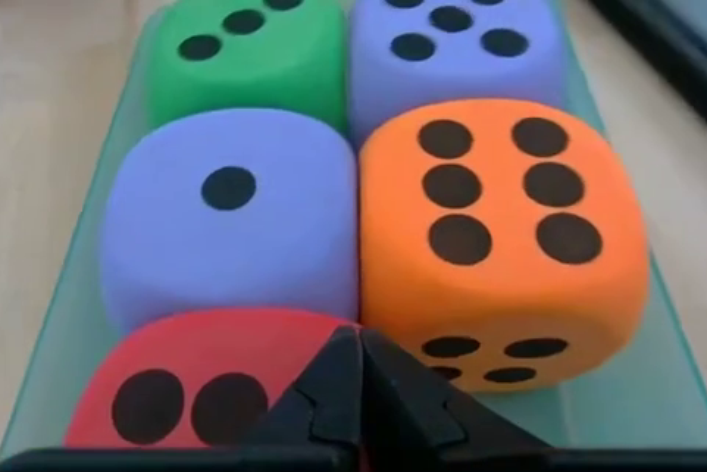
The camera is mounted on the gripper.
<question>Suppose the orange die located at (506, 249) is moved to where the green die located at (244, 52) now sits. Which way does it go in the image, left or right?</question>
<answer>Left</answer>
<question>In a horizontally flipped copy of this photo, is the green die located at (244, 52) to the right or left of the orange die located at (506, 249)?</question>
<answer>Right</answer>
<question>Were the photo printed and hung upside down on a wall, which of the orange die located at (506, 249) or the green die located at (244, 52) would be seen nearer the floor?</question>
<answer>The green die</answer>
